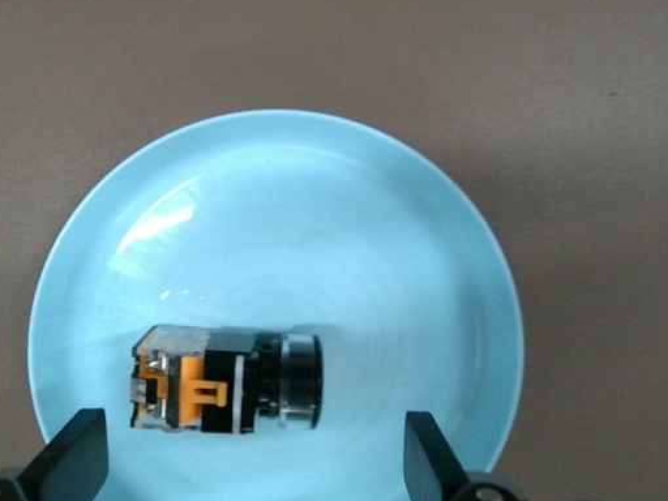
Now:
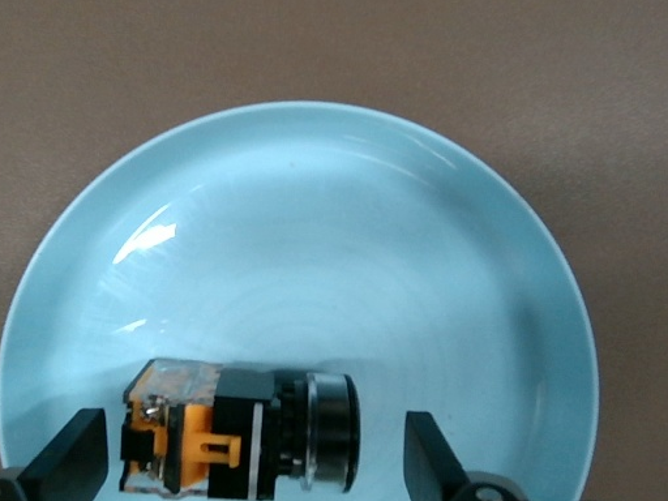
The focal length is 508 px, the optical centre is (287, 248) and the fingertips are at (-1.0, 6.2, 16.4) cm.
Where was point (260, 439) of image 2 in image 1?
[241, 383]
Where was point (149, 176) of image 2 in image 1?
[149, 174]
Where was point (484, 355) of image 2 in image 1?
[433, 321]
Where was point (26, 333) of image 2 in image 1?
[51, 304]
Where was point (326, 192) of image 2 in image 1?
[298, 184]
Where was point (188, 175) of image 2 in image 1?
[182, 172]
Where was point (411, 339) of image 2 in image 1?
[372, 307]
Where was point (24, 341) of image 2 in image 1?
[49, 311]
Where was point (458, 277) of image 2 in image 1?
[410, 255]
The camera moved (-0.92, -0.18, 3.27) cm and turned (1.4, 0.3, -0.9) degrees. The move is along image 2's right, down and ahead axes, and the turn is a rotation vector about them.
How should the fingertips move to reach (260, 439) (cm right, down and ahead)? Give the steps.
Match in image 1: (241, 383)
Lens distortion: small
Without the rotation = (241, 383) rotated by (-1.4, -0.3, 0.9) degrees = (236, 396)
Shift in y = 396 - 439 = -43 px
Pixels from centre = 396 - 248 = 148 px
Depth = (focal length * move down - pixels from centre * move ahead) / shift = (508 * (-0.18) - 148 * 3.27) / (-43) = (-91.44 - 483.96) / (-43) = -575.4 / (-43) = 13.4 cm
Right of the camera = (x - centre x) * depth / focal length = (260 - 287) * 13.4 / 508 = -0.7 cm
Down from the camera = (y - centre y) * depth / focal length = (439 - 248) * 13.4 / 508 = 5.0 cm
From the fingertips = (right, down, depth) - fingertips = (-0.7, 5.0, 13.4) - (-1.0, 6.2, 16.4) = (0.3, -1.2, -3.0) cm
Between the fingers? maybe
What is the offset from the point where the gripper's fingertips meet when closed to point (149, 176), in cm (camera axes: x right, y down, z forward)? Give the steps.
Match in image 1: (149, 174)
Lens distortion: small
Without the rotation = (149, 174) rotated by (-1.4, -0.3, 0.9) degrees = (148, 184)
Shift in y = 184 - 176 = 8 px, too small to triangulate
Depth by eye ≈ 15.6 cm
Right of the camera = (x - centre x) * depth / focal length = (149 - 287) * 15.6 / 508 = -4.2 cm
Down from the camera = (y - centre y) * depth / focal length = (176 - 248) * 15.6 / 508 = -2.2 cm
From the fingertips = (right, down, depth) - fingertips = (-4.2, -2.2, 15.6) - (-1.0, 6.2, 16.4) = (-3.2, -8.4, -0.8) cm
Between the fingers? no
